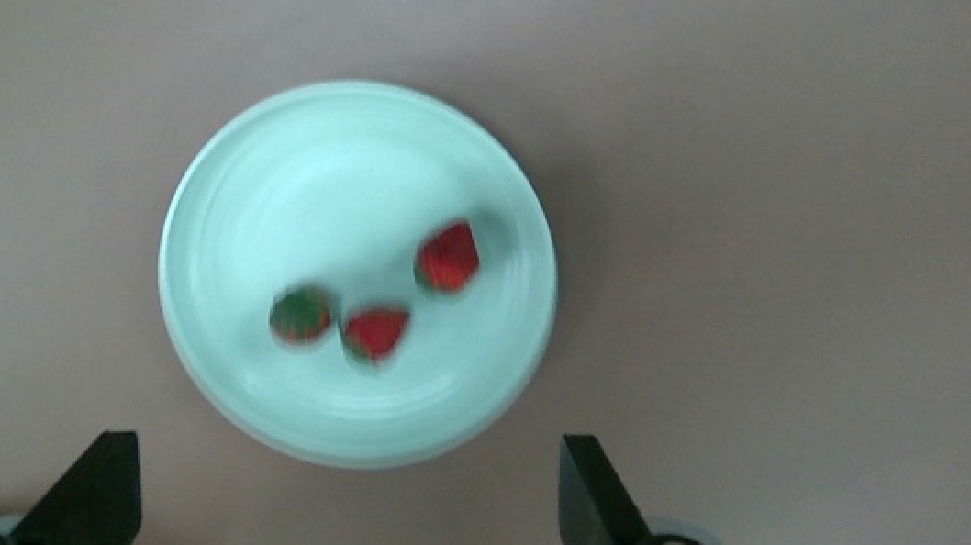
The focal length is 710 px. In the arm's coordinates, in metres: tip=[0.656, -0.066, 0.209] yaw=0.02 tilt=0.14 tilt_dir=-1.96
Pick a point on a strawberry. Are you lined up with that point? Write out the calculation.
Strawberry: at (446, 259)
Going straight down, the gripper lands at: (399, 214)
Error right in the image ≈ 0.024 m
Error up in the image ≈ -0.017 m
Image right, in the arm's axes = (cos(yaw), sin(yaw)) = (cos(0.02), sin(0.02)) = (1.000, 0.020)
Image up, in the arm's axes = (-sin(yaw), cos(yaw)) = (-0.020, 1.000)
Move = error right * image right + error up * image up = 0.024 * (1.000, 0.020) + (-0.017) * (-0.020, 1.000) = (0.024, -0.017) m
New position = tip + move = (0.656, -0.066) + (0.024, -0.017) = (0.680, -0.083) m
Distance to move = sqrt(0.024^2 + (-0.017)^2) = 0.029 m
Lined up (within 0.02 m)? 0.029 >= 0.02, so no
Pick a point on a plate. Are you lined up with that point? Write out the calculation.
Plate: at (323, 186)
Going straight down, the gripper lands at: (399, 214)
Error right in the image ≈ -0.039 m
Error up in the image ≈ 0.015 m
Image right, in the arm's axes = (cos(yaw), sin(yaw)) = (cos(0.02), sin(0.02)) = (1.000, 0.020)
Image up, in the arm's axes = (-sin(yaw), cos(yaw)) = (-0.020, 1.000)
Move = error right * image right + error up * image up = -0.039 * (1.000, 0.020) + 0.015 * (-0.020, 1.000) = (-0.039, 0.014) m
New position = tip + move = (0.656, -0.066) + (-0.039, 0.014) = (0.617, -0.052) m
Distance to move = sqrt((-0.039)^2 + 0.014^2) = 0.041 m
Lined up (within 0.02 m)? 0.041 >= 0.02, so no
